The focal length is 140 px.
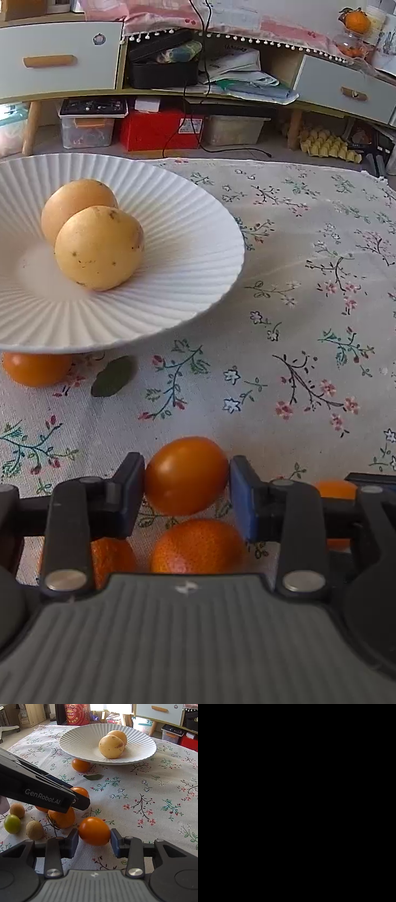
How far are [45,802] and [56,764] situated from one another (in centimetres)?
22.4

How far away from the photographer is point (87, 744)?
1.026 feet

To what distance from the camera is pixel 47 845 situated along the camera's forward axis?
0.271ft

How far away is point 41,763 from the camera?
0.995 ft

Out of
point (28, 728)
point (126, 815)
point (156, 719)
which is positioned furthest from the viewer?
point (28, 728)

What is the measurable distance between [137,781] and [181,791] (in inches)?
3.42

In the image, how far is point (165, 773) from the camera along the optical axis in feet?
0.838

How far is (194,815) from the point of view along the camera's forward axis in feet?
0.625

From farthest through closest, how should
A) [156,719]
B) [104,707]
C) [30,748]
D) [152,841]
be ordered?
[104,707]
[156,719]
[30,748]
[152,841]

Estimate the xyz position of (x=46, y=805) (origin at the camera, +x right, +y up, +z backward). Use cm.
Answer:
(-4.0, -0.2, -10.1)

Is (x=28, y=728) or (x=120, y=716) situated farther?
(x=28, y=728)

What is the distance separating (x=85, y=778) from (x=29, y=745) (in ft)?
0.837

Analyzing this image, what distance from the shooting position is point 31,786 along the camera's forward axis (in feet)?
0.286

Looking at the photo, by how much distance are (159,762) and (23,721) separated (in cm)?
191.5

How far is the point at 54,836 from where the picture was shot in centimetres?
18.6

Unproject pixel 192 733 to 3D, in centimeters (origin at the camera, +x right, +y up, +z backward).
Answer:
(74.6, 53.9, -81.7)

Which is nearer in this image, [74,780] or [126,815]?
[126,815]

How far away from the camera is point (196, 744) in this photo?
0.834 meters

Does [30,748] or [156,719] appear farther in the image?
[156,719]

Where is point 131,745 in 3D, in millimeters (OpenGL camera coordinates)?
(78, 136, -306)

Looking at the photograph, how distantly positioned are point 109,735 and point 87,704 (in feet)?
4.064

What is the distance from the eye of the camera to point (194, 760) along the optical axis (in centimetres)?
29.3

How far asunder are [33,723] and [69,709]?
672 mm
